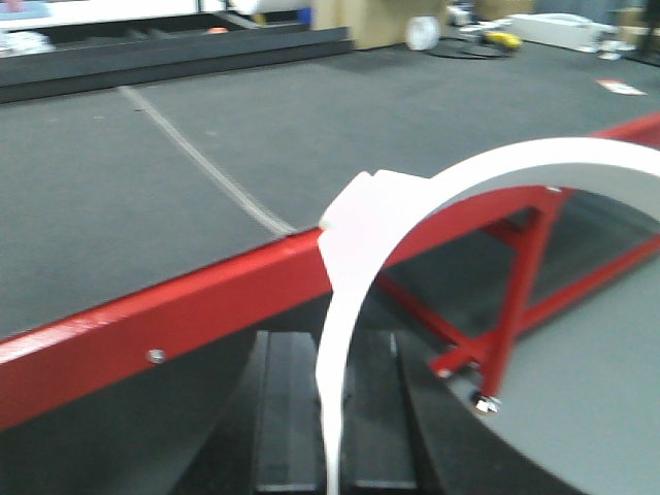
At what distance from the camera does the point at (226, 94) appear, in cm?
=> 125.5 centimetres
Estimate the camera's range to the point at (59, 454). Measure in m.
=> 1.269 metres
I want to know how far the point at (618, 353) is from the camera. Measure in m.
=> 1.545 metres
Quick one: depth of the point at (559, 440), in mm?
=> 1292 millimetres
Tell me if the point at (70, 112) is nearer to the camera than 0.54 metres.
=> no
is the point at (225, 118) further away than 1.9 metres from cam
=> no
